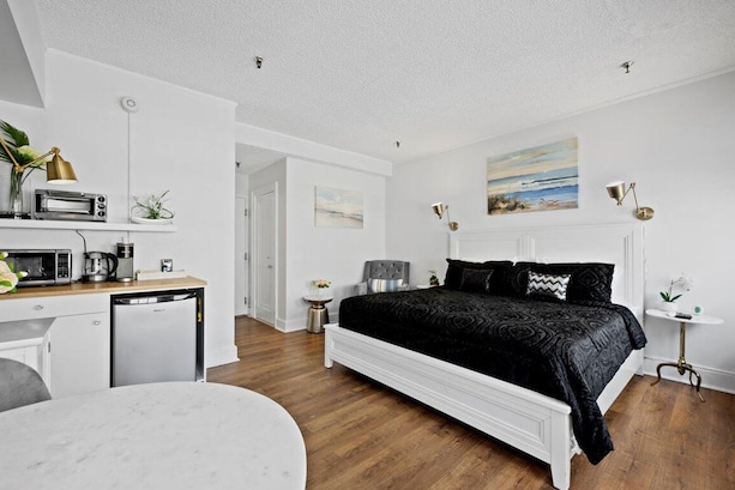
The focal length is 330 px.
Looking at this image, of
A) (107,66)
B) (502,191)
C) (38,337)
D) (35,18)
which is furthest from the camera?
(502,191)

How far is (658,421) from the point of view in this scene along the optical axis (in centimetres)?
228

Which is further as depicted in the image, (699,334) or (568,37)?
(699,334)

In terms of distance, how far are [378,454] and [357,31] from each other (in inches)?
109

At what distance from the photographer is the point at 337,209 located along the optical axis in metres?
5.18

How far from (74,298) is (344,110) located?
288 cm

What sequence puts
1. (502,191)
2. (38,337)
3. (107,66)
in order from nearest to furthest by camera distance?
(38,337) < (107,66) < (502,191)

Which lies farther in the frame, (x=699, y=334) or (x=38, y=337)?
(x=699, y=334)

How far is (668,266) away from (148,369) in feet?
14.9

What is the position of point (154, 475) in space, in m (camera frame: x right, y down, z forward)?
(-0.40, 0.43, 0.61)

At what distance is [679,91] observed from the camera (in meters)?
3.00

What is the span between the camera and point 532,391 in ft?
6.00

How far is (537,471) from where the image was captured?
1.79 m

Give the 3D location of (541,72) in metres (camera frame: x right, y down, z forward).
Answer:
(1.49, -1.48, 2.81)

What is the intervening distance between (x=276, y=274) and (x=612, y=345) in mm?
4025

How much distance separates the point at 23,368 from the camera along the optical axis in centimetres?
101

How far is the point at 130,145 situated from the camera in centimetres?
287

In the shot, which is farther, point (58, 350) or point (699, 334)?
point (699, 334)

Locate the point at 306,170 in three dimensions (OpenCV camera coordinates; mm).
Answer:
(-899, -1093, 4807)

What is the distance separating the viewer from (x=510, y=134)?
4.18 meters

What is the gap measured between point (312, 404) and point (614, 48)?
3.55 meters

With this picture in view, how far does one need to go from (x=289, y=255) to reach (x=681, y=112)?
14.8 feet

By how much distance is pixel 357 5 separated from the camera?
2048 millimetres
